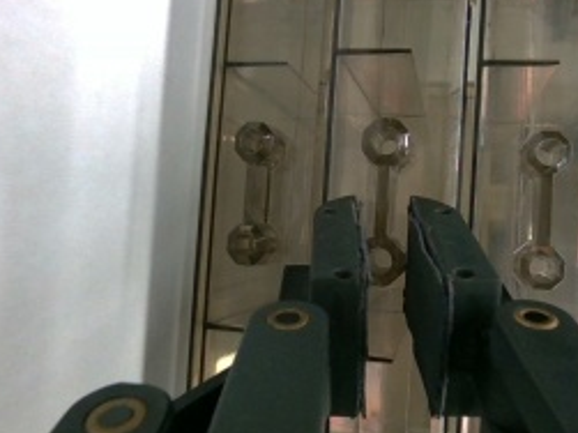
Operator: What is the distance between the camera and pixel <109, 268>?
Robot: Looks like 10.4 cm.
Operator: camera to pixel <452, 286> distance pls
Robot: Roughly 7.5 cm from the viewpoint.
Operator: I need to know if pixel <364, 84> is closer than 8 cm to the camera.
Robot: No.
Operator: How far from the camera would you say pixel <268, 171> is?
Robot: Around 11.0 cm.
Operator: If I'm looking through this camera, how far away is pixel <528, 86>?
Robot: About 9.4 cm.
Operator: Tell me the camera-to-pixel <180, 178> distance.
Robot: It's about 12.6 cm away.
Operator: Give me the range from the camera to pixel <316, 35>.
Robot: Around 11.3 cm.
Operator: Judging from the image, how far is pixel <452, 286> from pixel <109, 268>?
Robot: I get 6.7 cm.
